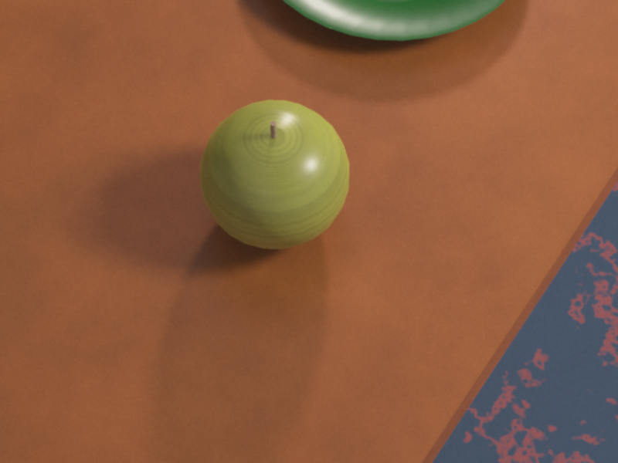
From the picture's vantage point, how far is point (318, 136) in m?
0.689

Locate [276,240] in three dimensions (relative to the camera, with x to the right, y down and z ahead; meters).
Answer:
(-0.015, 0.004, 0.694)

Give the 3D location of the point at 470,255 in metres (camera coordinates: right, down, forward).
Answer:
(0.077, 0.011, 0.726)

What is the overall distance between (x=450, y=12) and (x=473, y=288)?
15.5 centimetres

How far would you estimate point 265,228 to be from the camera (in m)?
0.687

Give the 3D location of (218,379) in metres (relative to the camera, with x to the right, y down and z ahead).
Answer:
(-0.041, 0.067, 0.693)

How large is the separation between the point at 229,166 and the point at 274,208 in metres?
0.028

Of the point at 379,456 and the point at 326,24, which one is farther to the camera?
the point at 326,24

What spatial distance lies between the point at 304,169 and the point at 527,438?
0.819 m

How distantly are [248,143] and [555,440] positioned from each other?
0.834 meters

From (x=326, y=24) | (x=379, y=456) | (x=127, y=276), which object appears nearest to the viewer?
(x=379, y=456)

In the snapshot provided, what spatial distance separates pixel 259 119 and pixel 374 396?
13.5 centimetres

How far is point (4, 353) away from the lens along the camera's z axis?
27.53 inches

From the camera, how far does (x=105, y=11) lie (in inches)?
31.49

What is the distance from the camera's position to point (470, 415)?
1452 millimetres

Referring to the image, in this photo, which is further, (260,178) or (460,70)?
(460,70)

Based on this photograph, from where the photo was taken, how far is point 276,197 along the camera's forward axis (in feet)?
2.226

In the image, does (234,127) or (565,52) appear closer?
(234,127)

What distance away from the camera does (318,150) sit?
685 millimetres

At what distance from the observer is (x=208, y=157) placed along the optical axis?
69.5cm

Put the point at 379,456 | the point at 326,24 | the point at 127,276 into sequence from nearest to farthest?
the point at 379,456 < the point at 127,276 < the point at 326,24

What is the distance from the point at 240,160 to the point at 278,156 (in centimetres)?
1.7

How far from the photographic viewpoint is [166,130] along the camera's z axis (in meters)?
0.762
